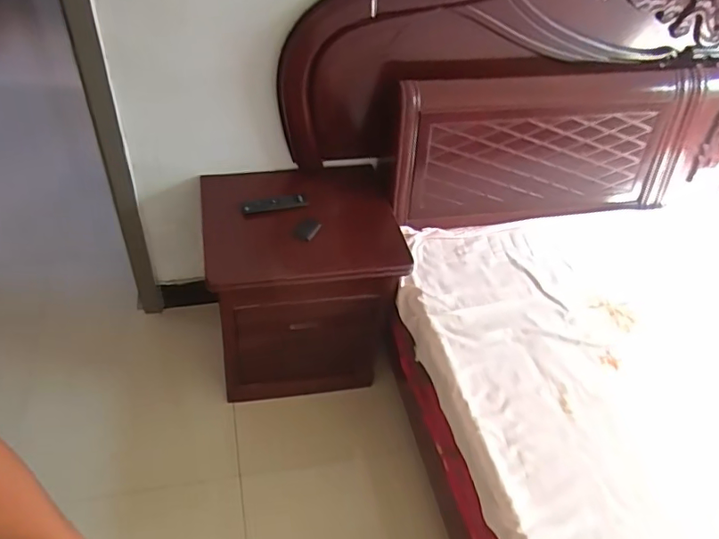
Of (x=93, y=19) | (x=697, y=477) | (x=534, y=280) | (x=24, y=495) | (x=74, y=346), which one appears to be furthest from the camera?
(x=74, y=346)

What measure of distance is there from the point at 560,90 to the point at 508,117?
143 mm

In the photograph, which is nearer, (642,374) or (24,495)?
(24,495)

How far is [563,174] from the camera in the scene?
1521 millimetres

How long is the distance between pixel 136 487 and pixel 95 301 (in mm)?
654

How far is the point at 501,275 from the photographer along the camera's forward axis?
1.39 m

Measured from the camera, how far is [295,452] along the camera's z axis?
145.1 centimetres

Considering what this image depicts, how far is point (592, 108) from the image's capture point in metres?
1.42

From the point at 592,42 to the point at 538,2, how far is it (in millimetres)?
227

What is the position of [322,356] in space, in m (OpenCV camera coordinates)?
(-0.110, 0.238, 1.418)

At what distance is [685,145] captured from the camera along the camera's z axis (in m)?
1.55

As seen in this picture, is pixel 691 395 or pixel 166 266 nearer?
pixel 691 395

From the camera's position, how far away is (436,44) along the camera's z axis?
1278 mm

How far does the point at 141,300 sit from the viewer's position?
64.33 inches

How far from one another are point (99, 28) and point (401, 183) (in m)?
0.78

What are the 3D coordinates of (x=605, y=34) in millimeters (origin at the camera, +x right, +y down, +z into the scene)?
(610, -598, 1392)

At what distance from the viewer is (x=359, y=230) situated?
1263mm

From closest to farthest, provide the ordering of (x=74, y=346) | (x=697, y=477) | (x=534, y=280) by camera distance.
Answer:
(x=697, y=477), (x=534, y=280), (x=74, y=346)

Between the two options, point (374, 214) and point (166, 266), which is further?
point (166, 266)

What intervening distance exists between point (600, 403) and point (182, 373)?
3.647ft

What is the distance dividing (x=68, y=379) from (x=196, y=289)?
471 mm

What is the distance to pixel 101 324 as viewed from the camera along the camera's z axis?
159.7 centimetres

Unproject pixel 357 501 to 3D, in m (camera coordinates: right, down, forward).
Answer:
(-0.014, 0.622, 1.418)
